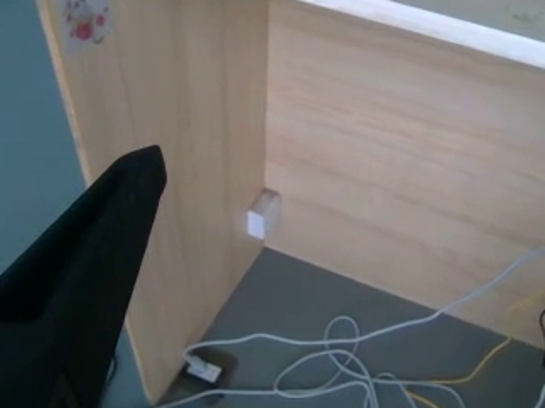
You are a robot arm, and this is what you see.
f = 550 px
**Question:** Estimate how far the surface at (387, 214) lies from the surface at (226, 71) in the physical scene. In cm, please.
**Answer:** 46.3

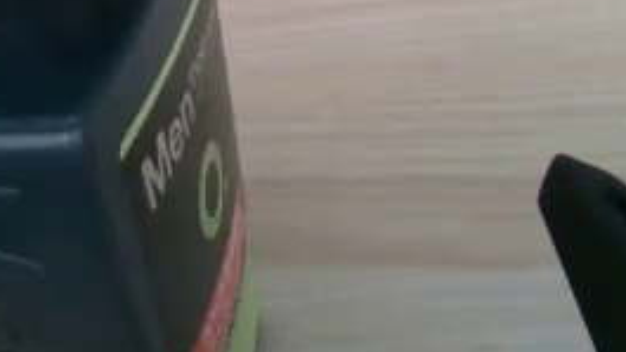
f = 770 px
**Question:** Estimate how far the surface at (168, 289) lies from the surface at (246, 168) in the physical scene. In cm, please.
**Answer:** 13.2

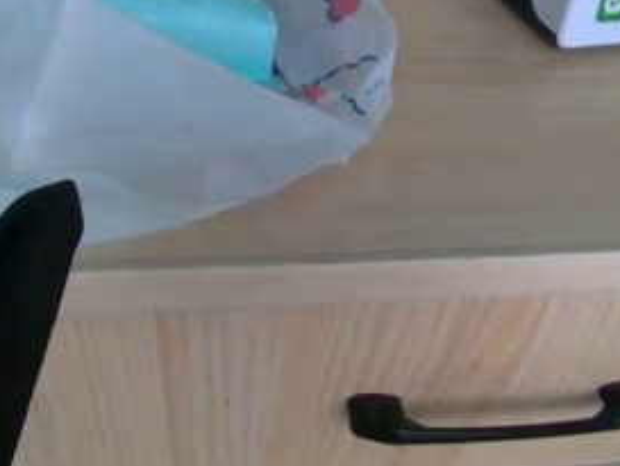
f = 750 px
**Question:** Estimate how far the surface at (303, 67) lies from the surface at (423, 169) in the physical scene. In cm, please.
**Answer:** 6.0

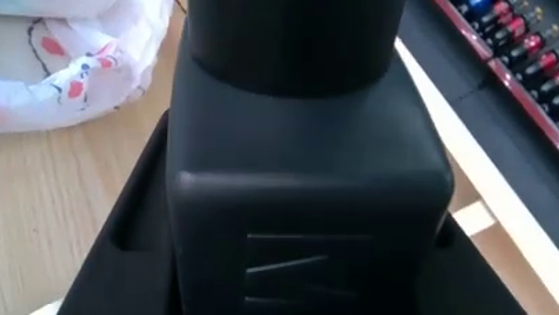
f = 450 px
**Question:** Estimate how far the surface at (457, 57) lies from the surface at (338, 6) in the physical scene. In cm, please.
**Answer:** 228.1

